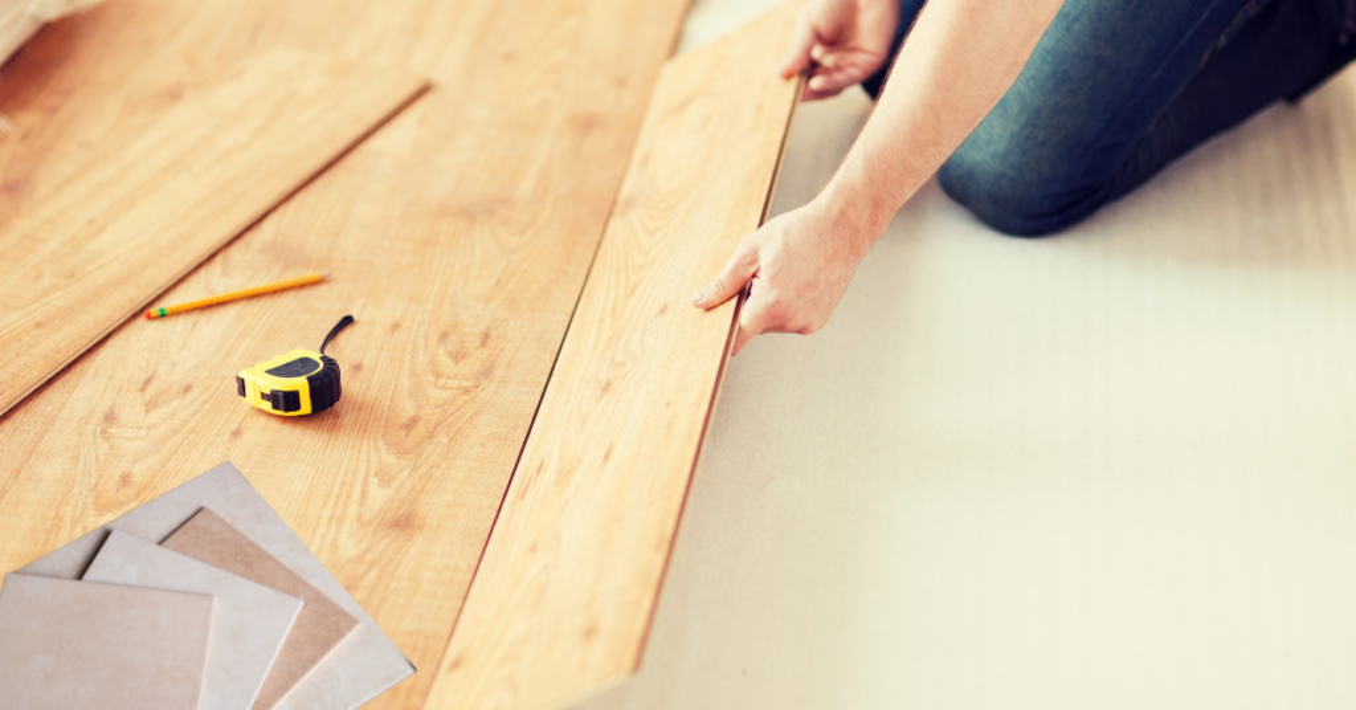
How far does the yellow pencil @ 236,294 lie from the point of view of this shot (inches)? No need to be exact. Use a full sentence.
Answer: Relative to the camera, the yellow pencil @ 236,294 sits at a depth of 40 in.
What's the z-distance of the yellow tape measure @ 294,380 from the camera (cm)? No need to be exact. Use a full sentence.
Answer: The estimated depth of the yellow tape measure @ 294,380 from the camera is 90 cm.
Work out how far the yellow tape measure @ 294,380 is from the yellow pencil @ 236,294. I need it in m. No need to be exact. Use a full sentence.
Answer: The yellow tape measure @ 294,380 and the yellow pencil @ 236,294 are 0.17 m apart.
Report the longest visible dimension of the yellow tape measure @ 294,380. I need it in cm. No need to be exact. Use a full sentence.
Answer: The longest measurement of the yellow tape measure @ 294,380 is around 8 cm.
